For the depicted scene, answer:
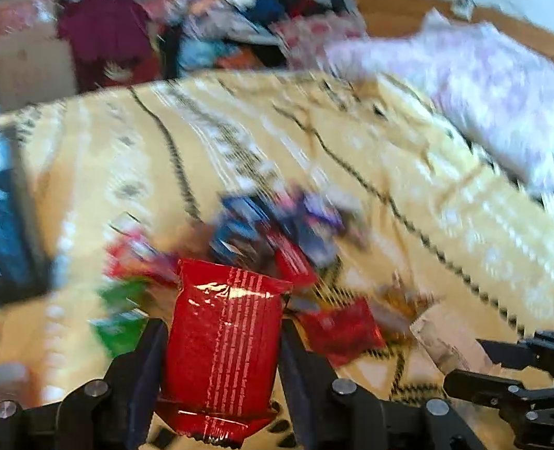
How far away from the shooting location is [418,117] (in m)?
0.674

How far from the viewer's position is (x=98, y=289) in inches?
11.40

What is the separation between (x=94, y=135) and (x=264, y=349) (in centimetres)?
71.9

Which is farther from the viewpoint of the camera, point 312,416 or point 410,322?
point 410,322

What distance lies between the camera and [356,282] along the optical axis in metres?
0.368

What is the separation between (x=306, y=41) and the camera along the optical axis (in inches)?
49.06

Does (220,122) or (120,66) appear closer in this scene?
(220,122)

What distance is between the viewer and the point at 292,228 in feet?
1.221

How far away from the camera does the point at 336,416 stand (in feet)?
0.219

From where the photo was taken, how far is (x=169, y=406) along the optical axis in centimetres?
8.8

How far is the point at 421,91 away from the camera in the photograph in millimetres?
690

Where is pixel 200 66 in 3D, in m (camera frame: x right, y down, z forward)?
(-0.376, -0.855, 1.526)

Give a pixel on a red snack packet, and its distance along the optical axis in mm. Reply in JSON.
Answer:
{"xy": [224, 348], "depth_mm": 99}

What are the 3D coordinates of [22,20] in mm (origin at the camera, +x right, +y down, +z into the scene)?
(-1155, -1045, 926)

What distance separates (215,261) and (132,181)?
0.260 metres

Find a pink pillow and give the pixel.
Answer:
(507, 93)

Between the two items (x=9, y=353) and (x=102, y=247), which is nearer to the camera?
(x=9, y=353)

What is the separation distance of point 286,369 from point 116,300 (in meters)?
0.249

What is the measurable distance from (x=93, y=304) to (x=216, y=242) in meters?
0.145

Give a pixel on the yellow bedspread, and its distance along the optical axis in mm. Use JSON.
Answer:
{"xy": [408, 192], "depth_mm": 563}
